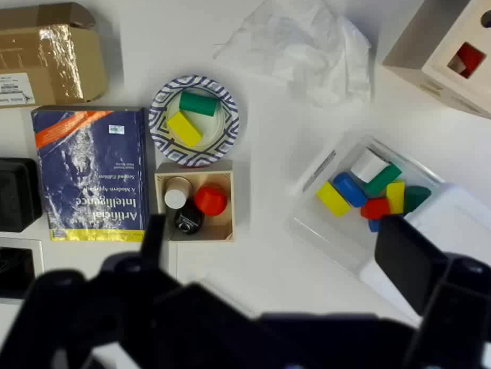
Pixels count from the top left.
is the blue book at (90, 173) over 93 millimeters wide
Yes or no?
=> Yes.
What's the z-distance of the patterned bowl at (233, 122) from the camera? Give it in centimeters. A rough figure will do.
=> 65 centimeters.
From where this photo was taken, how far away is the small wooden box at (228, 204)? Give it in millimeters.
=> 717 millimeters.
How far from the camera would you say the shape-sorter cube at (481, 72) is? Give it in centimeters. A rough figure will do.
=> 50 centimeters.
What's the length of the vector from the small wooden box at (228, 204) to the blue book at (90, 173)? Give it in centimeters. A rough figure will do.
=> 26 centimeters.
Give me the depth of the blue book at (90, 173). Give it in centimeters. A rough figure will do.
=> 68 centimeters.
